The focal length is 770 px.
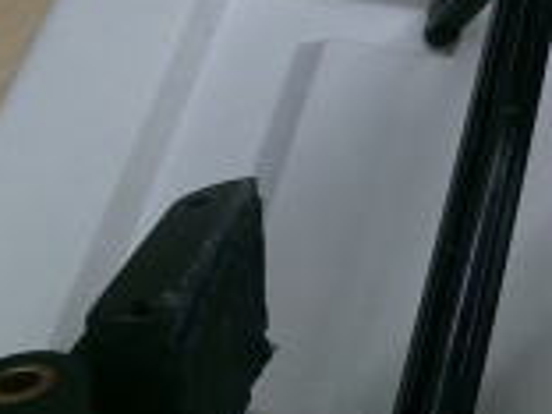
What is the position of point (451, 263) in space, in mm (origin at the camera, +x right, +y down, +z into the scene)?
(24, 8, 102)

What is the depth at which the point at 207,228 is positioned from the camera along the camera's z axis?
0.089m

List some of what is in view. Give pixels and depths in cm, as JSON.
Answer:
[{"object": "black handle", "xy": [483, 224], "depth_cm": 10.2}]

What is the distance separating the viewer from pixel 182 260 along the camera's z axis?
3.26 inches

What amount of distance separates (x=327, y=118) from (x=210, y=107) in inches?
1.10

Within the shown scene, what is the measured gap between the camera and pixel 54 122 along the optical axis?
17.4 cm

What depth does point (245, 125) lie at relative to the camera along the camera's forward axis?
0.170 m

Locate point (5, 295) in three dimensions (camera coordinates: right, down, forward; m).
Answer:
(-0.052, 0.017, 0.161)

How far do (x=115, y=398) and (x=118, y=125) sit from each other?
0.104 metres

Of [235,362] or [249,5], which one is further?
[249,5]

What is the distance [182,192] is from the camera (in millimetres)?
167

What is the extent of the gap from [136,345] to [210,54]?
11.6 cm

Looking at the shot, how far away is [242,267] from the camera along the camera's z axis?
92mm

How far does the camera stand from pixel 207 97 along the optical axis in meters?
0.175

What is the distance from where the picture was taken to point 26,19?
0.220 meters

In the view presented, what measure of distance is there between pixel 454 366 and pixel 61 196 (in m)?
0.099

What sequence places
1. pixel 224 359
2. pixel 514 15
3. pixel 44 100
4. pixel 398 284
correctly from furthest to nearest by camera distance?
pixel 44 100, pixel 398 284, pixel 514 15, pixel 224 359

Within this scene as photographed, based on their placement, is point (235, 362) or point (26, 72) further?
point (26, 72)
